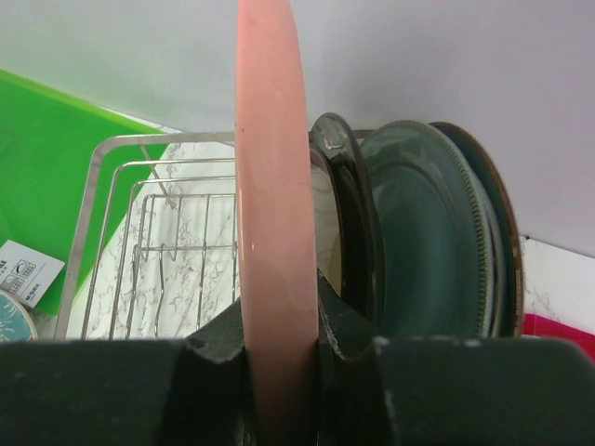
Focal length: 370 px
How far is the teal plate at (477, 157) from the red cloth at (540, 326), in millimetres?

273 mm

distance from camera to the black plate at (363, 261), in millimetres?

173 mm

